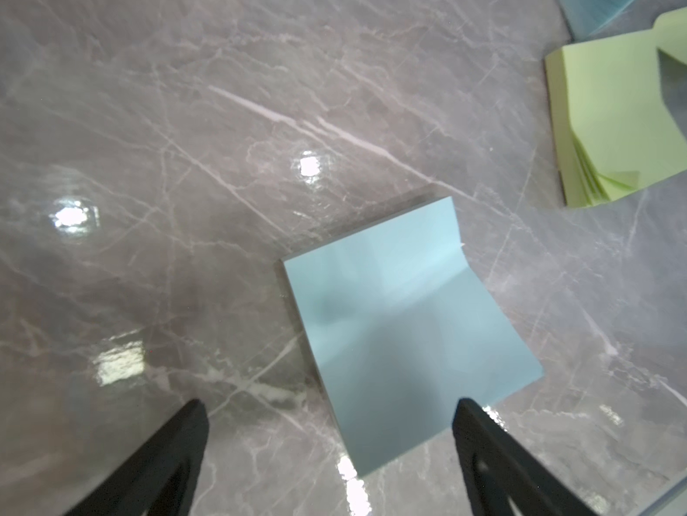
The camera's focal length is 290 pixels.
- Which way, rightward or leftward in the camera's view, must the blue page near column 404, row 267 be slid to knock into the green page near column 678, row 24?
a: leftward
b: rightward
- b
- After applying np.flipud to the image, which would appear lower, the blue page near column 404, row 267 or the green page near column 678, row 24?
a: the green page
b: the blue page
- a
- Suppose the picture is rotated 270 degrees clockwise. Is the green page near column 678, row 24 then in the bottom or top half?
a: bottom
b: top
- b
